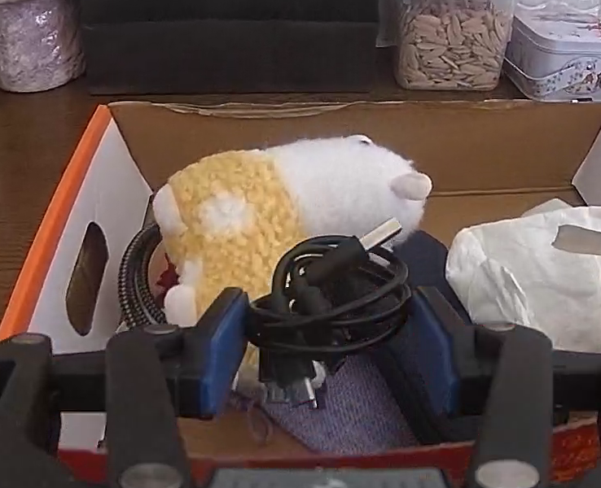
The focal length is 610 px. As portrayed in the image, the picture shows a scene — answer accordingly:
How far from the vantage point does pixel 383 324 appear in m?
0.15

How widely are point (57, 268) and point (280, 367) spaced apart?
0.14 meters

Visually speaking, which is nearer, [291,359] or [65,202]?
[291,359]

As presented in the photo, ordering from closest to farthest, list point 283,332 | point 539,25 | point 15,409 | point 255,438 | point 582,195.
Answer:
point 15,409
point 283,332
point 255,438
point 582,195
point 539,25

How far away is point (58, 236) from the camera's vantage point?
25.5 cm

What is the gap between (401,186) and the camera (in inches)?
10.11

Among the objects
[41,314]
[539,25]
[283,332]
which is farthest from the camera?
[539,25]

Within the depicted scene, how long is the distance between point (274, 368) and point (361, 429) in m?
0.10

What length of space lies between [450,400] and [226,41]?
1.441 feet

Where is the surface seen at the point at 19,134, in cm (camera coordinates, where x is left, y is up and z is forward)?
(23.0, 8.2, 45.3)

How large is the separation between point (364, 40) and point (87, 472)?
0.41m

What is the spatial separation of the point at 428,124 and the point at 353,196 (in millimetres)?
126

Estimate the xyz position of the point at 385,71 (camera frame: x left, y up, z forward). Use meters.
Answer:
(-0.078, 0.158, 0.538)

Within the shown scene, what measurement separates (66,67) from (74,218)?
30.2cm

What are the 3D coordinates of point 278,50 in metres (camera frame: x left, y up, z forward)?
(0.020, 0.162, 0.490)

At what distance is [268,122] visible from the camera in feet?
1.15

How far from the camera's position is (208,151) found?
1.191 ft

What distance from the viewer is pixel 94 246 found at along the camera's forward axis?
11.40 inches

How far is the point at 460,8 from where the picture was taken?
0.47m

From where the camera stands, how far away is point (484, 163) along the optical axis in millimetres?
378

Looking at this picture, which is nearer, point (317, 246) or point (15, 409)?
point (15, 409)

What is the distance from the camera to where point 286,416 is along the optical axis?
0.25 meters
